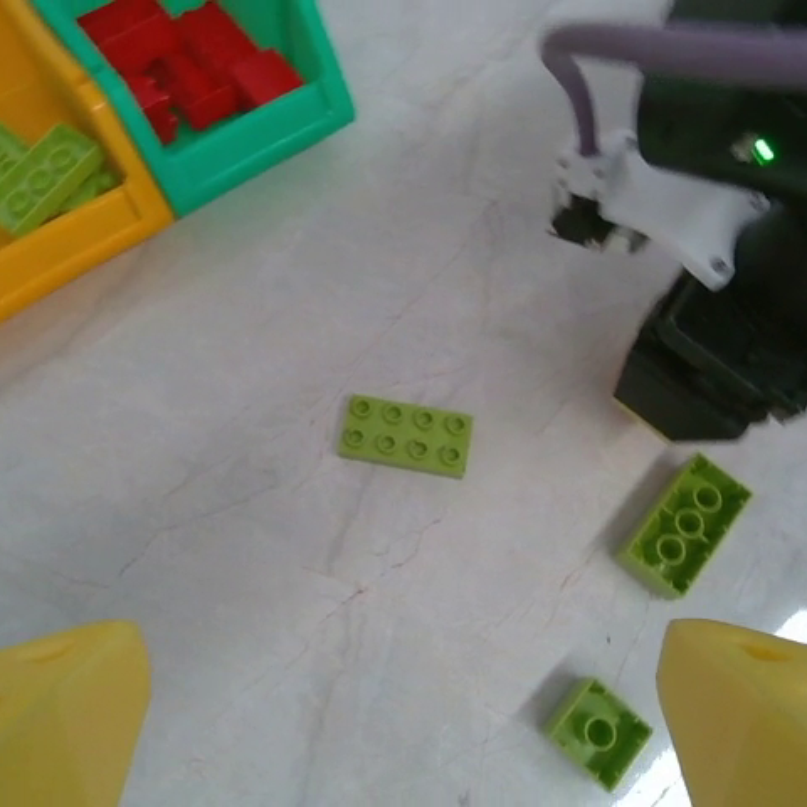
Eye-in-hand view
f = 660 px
Q: How far should the long brick located at [683, 523] move left/right, up/down and forward/back, in the camera's frame, to reach where the flat eight-stud plate located at [406, 437] is? (Unit: inches)
A: left by 5.2, then up by 1.6, then forward by 0.7
Q: Hey, if I want the gripper to line up with the small brick located at [599, 730], should it head down or up in the picture?
A: down
Q: Should the robot move its gripper left or right to line up with the small brick located at [599, 730]?
A: right
Q: Does moving the gripper forward 2.8 in result in the fingertips passing the small brick located at [599, 730]? Answer yes or no.
A: No
